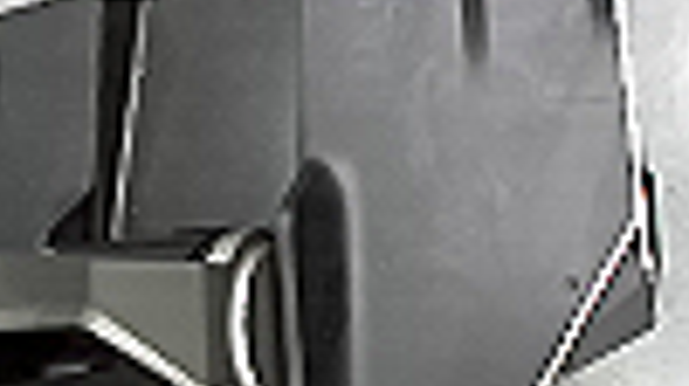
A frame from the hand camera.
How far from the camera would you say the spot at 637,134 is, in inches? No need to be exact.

15

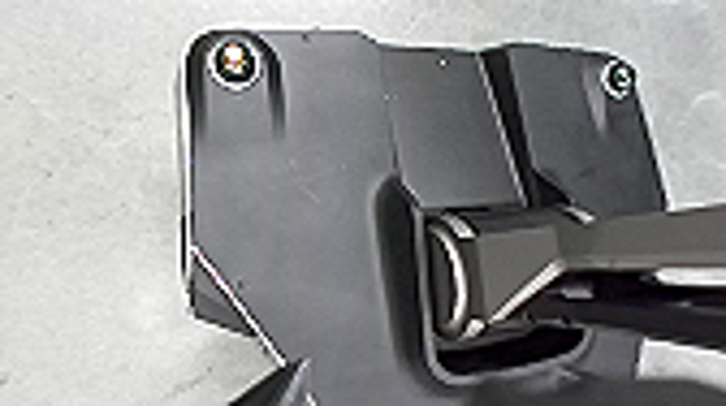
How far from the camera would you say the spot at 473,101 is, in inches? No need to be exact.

22

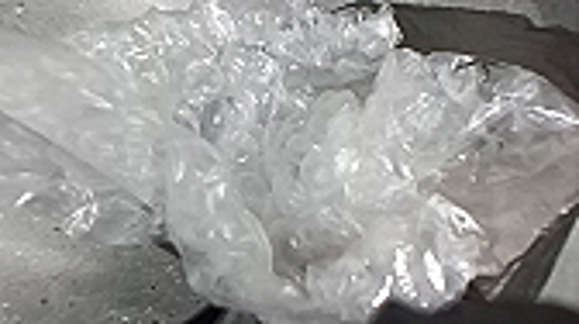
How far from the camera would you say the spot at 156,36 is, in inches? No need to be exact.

5

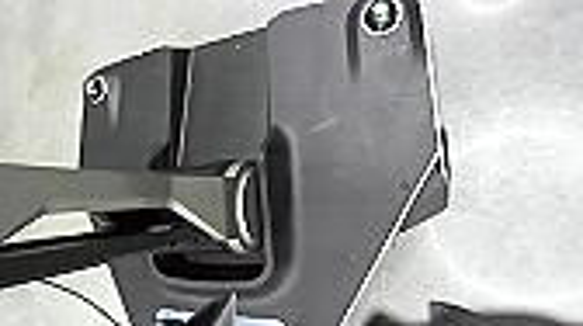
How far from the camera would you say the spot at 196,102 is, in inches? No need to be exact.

23

